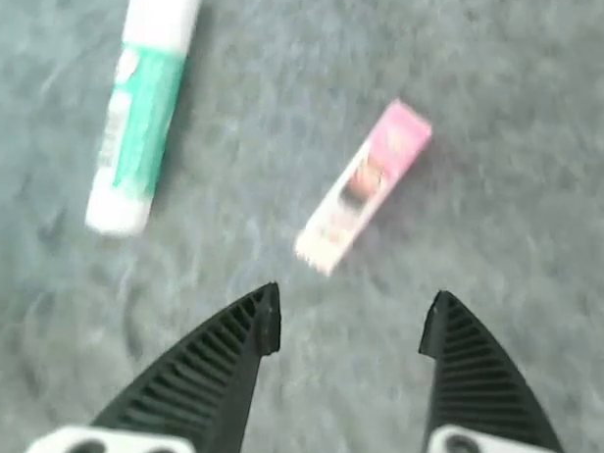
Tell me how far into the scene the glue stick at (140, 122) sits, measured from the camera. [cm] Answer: 14.9 cm
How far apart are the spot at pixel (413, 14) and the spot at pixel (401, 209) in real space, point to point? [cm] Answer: 6.9 cm
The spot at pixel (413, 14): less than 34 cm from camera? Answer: yes
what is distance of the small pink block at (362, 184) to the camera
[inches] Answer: 6.0 in
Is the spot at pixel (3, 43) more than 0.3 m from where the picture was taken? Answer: no
